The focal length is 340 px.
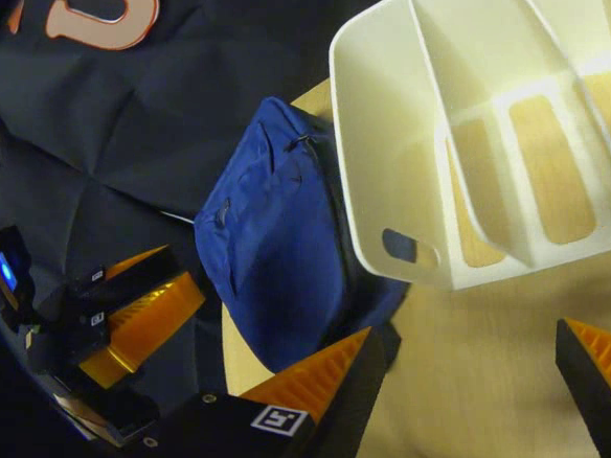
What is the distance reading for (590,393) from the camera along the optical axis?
0.229 feet

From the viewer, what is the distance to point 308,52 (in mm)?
484

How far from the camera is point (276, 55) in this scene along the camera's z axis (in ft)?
1.617

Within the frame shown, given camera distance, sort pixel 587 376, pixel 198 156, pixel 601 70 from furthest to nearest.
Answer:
pixel 198 156 → pixel 601 70 → pixel 587 376

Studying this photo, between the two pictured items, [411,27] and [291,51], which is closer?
[411,27]

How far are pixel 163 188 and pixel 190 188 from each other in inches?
2.73

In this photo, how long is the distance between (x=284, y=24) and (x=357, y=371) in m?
0.501

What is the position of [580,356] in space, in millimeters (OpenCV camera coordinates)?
(92, 58, 86)

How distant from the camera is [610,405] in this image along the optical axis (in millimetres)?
55

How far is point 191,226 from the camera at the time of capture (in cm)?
74.4

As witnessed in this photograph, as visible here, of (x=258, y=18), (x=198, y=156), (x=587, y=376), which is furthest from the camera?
(x=198, y=156)

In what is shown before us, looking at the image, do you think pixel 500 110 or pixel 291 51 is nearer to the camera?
pixel 500 110

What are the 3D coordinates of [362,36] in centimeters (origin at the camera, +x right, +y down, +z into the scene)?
(3.0, -16.9, 22.5)

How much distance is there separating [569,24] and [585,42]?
3.2 cm

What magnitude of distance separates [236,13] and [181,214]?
1.517 feet

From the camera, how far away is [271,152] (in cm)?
41.9

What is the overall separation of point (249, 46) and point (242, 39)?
0.022 m

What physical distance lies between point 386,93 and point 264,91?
1.276ft

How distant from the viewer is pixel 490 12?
0.180m

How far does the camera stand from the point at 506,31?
19.6cm

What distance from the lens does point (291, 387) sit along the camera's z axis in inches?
4.21

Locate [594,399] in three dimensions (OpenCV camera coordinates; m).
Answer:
(0.080, 0.068, 0.065)
